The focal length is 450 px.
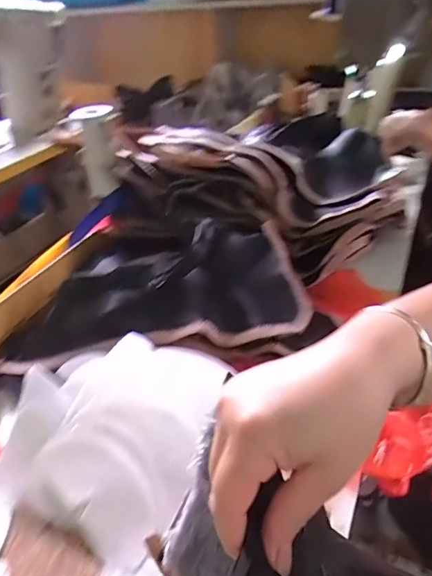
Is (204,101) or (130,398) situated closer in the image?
(130,398)

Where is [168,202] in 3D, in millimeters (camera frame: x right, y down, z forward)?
(-82, -148, 778)

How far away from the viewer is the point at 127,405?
50.0 centimetres

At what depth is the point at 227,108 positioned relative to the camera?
2452 millimetres

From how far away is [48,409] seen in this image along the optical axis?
0.496m

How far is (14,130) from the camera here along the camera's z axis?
6.726 feet

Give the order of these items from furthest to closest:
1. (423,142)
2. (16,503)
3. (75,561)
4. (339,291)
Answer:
(423,142) > (339,291) > (16,503) > (75,561)

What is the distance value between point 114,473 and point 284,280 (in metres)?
0.376

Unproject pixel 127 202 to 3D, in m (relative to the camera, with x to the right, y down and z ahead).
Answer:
(-0.162, -0.155, 0.819)

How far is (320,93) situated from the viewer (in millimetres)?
1756

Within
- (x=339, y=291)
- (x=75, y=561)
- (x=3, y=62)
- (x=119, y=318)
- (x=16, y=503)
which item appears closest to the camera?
(x=75, y=561)

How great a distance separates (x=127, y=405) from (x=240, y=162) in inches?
17.82

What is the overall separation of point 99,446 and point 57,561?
0.106 metres

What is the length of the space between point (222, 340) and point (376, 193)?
13.01 inches

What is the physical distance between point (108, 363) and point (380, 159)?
651mm

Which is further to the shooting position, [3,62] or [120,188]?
[3,62]

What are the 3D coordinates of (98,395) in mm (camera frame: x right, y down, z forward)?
(-135, 122, 510)

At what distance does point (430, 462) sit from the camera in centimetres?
50.8

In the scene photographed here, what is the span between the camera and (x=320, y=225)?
721 mm

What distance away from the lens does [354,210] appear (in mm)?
690

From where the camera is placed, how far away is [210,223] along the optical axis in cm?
68.6

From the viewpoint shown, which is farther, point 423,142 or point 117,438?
point 423,142
